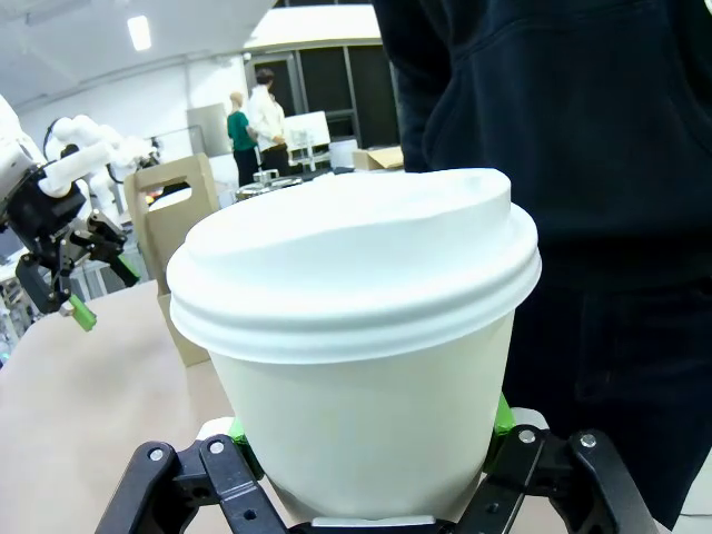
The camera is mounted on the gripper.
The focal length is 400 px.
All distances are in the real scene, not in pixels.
The distance of the spot at (132, 154) from the spot at (337, 132) is about 4.98 m.
The z-distance from the camera to the spot at (89, 342) is 0.53 m.
The actual distance between the spot at (155, 79) and the spot at (129, 381) is close to 6.20 m.
The camera is separated from the spot at (136, 384) by 0.41 m.
Between the spot at (129, 381) and the spot at (132, 154), the more distant from the lens is the spot at (132, 154).
Looking at the spot at (157, 52) and the spot at (337, 132), the camera sits closer to the spot at (157, 52).
In camera coordinates, the spot at (155, 79) has a depth of 5.05 m.
